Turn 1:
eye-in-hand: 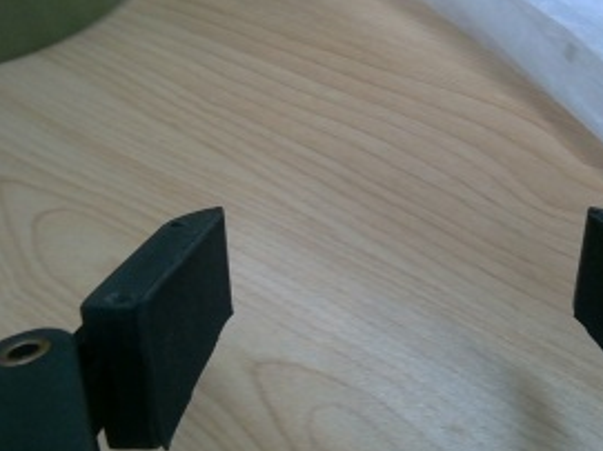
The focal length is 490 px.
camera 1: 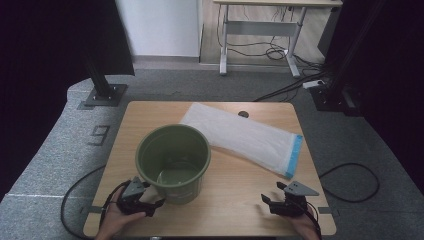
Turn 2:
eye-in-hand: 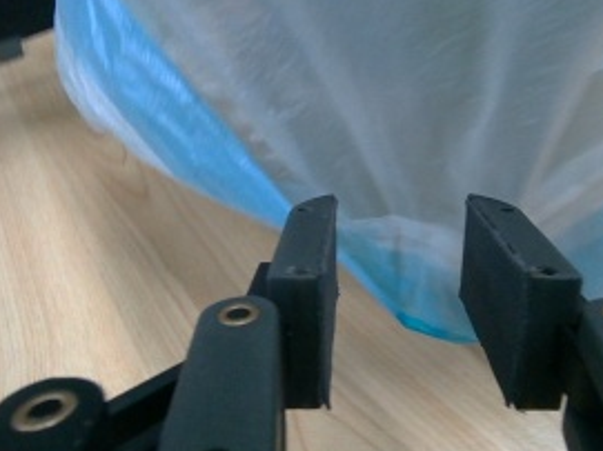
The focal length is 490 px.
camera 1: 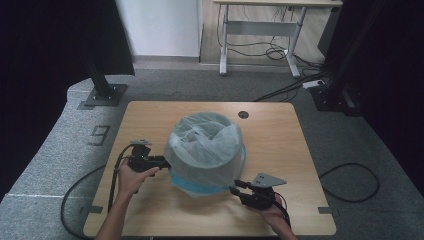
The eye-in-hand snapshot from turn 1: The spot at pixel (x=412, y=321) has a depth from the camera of 5.2 in.
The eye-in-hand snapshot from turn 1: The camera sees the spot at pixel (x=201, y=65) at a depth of 8.8 in.
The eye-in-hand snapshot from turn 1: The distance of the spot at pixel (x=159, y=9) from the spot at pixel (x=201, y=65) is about 2.5 in.
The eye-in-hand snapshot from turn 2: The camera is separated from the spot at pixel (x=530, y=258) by 2.9 in.
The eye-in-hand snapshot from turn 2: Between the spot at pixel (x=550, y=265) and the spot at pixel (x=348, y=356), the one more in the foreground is the spot at pixel (x=550, y=265).
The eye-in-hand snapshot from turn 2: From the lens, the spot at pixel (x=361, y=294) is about 7.5 in away.
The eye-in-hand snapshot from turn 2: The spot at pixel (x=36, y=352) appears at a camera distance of 8.1 in.
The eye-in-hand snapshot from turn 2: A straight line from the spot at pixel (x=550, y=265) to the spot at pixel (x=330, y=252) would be 1.5 in long.
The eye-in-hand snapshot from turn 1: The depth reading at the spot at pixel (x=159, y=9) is 10.3 in.
